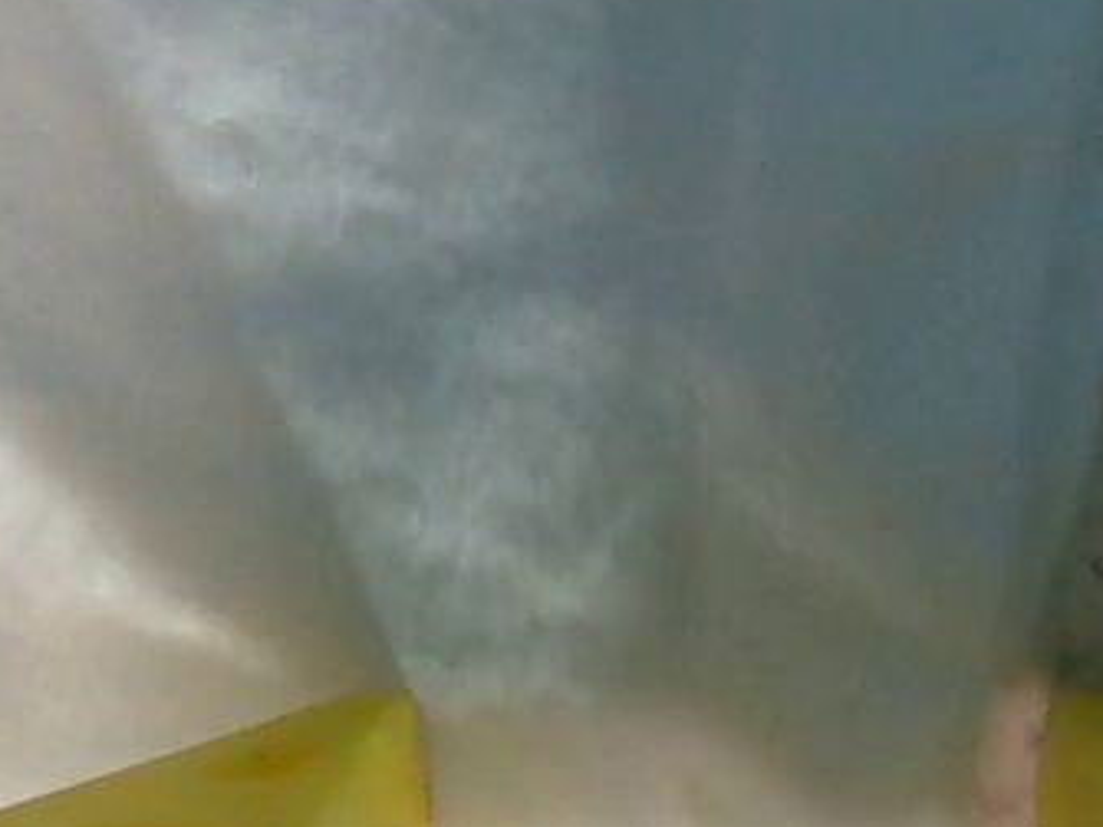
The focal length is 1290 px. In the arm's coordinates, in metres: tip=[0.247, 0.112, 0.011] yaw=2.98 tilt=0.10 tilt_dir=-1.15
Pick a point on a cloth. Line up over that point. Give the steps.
Cloth: at (479, 136)
Spot straight below the gripper: (732, 750)
Gap right in the picture: about -0.015 m
Gap up in the picture: about 0.046 m
Picture right, in the arm's axes = (cos(yaw), sin(yaw)) = (cos(2.98), sin(2.98)) = (-0.987, 0.161)
Picture up, in the arm's axes = (-sin(yaw), cos(yaw)) = (-0.161, -0.987)
Move = gap right * picture right + gap up * picture up = -0.015 * (-0.987, 0.161) + 0.046 * (-0.161, -0.987) = (0.007, -0.048) m
New position = tip + move = (0.247, 0.112) + (0.007, -0.048) = (0.254, 0.064) m
Distance to move = sqrt(0.007^2 + (-0.048)^2) = 0.049 m
Already lined up (within 0.02 m)? 0.049 >= 0.02, so no
